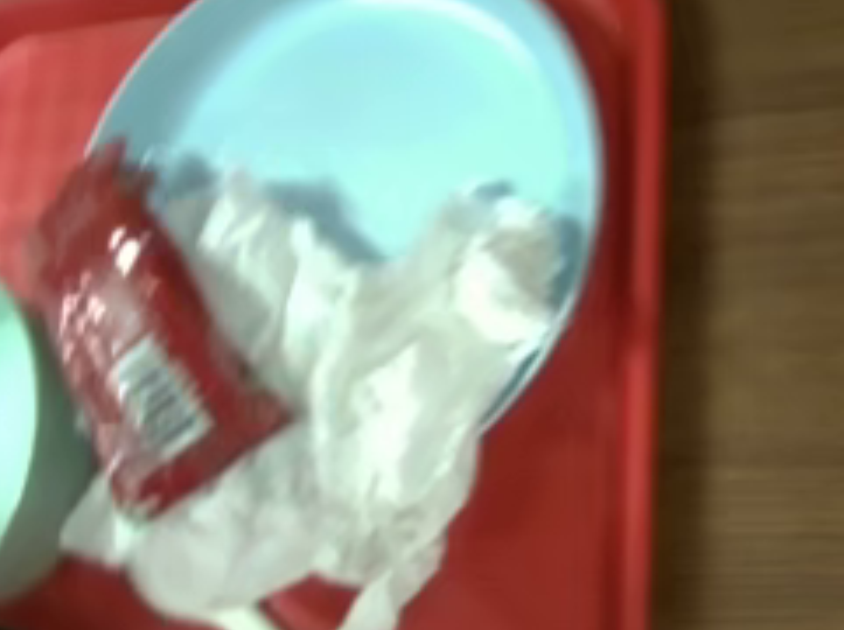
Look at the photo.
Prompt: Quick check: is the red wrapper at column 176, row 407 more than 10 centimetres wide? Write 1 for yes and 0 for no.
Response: 0

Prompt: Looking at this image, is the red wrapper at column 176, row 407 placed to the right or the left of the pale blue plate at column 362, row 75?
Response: left

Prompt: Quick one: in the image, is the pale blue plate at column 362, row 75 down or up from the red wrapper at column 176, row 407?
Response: up

